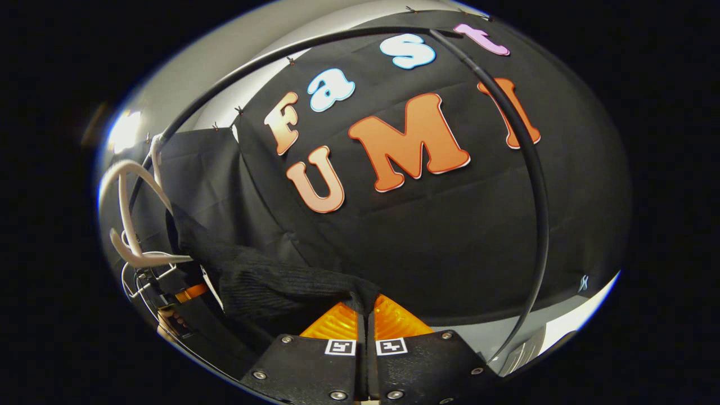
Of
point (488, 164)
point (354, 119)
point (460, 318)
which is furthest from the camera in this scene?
point (460, 318)

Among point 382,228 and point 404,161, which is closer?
point 404,161

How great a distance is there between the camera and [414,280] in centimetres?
82.3

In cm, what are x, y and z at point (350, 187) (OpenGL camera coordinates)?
(-5.1, 10.3, -78.8)

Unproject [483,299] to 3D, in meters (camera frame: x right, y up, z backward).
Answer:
(0.652, -0.561, -0.669)

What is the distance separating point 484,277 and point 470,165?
0.583 m

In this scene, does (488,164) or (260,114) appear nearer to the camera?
(488,164)

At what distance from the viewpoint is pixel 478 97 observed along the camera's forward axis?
0.418 m

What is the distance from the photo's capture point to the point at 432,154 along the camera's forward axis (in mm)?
583

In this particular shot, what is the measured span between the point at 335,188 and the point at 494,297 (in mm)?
1070

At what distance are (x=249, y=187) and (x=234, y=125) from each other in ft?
2.411

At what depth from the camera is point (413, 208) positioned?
0.693m

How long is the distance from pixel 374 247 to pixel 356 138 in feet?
1.890

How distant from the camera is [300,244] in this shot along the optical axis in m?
1.125

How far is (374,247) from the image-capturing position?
0.853 meters

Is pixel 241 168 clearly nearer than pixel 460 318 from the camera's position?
No

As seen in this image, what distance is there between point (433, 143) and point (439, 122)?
0.093 m

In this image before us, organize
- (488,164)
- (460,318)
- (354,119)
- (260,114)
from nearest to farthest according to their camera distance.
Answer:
(488,164)
(354,119)
(460,318)
(260,114)

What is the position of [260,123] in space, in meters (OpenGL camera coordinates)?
(-0.683, 0.641, -0.936)

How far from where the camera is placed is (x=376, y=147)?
66.7 centimetres

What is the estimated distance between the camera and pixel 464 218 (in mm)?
608

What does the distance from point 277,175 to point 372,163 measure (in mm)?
651

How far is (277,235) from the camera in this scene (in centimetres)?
104.9
